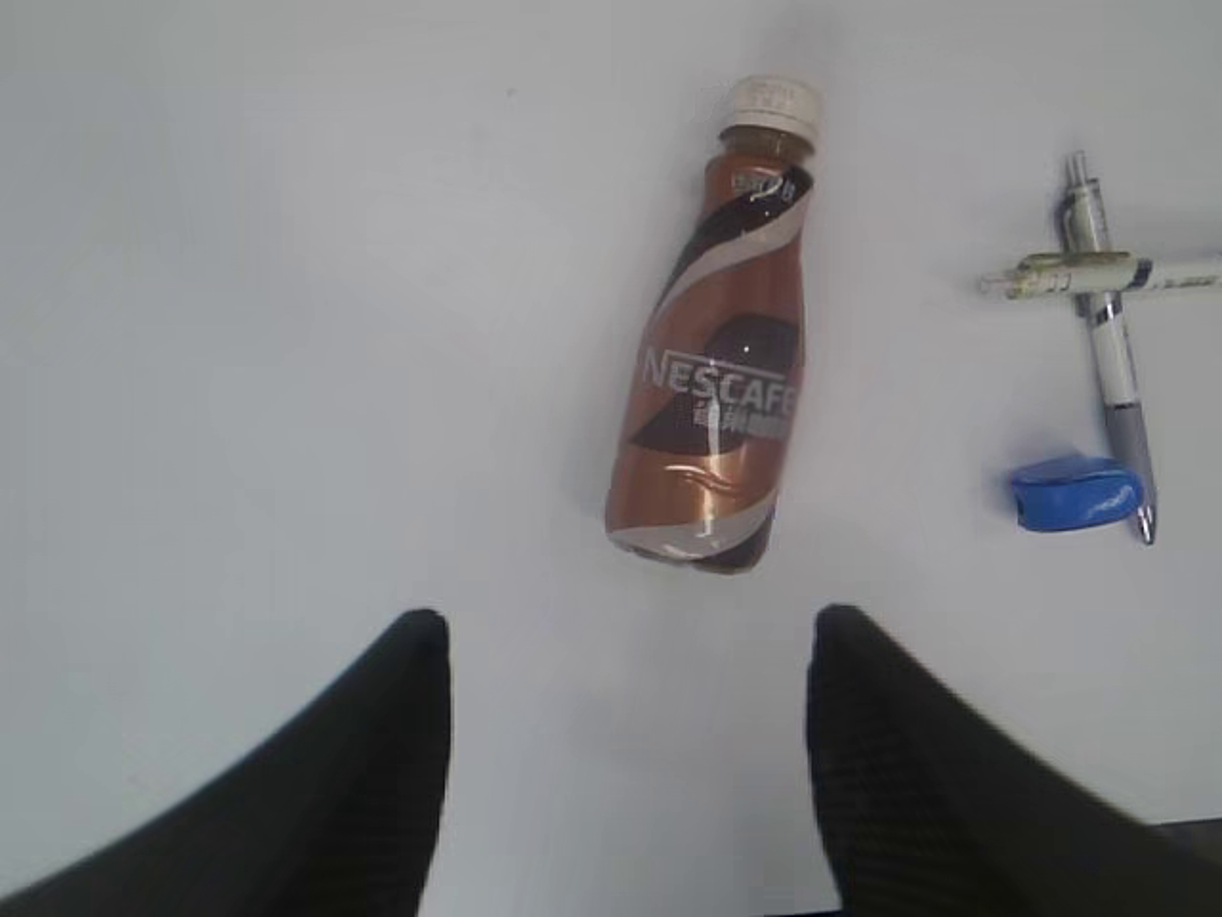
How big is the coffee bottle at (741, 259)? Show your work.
Actual size ≈ 16.3 cm
Edge pixels: (678, 563), (779, 78)
Apparent size = sqrt((779 - 678)^2 + (563 - 78)^2) = 495 px
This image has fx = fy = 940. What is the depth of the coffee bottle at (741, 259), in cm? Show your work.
Depth = focal length * actual size / apparent size = 940 * 16.3 / 495 = 31.0 cm
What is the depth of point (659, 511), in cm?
30.6
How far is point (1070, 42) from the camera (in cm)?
34.9
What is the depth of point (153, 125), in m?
0.347
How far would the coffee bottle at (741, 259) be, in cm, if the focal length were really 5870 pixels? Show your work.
Depth = focal length * actual size / apparent size = 5870 * 16.3 / 495 = 193.3 cm
